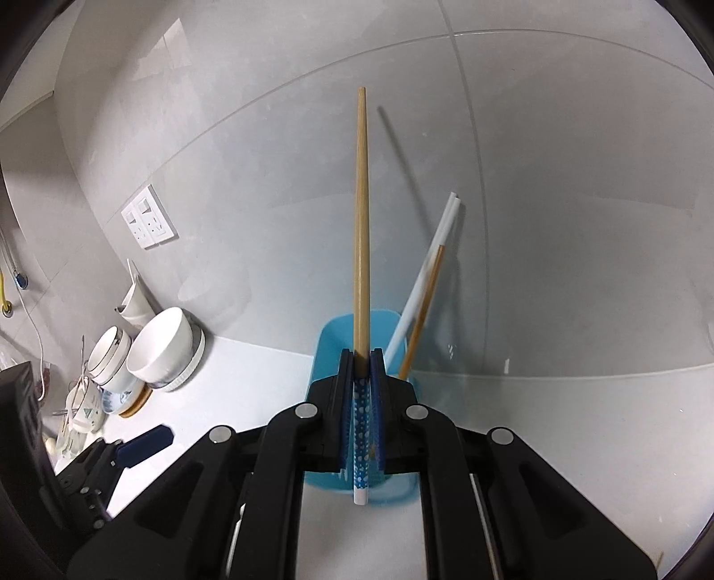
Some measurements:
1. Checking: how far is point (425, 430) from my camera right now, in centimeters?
Its depth is about 6.6cm.
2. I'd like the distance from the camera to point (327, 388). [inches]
Point (327, 388) sits about 3.6in away.
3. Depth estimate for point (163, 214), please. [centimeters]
Maybe 29.5cm.
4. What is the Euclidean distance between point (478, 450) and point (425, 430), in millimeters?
It comes to 17mm.
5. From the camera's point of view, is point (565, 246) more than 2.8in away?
yep
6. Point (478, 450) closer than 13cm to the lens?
yep
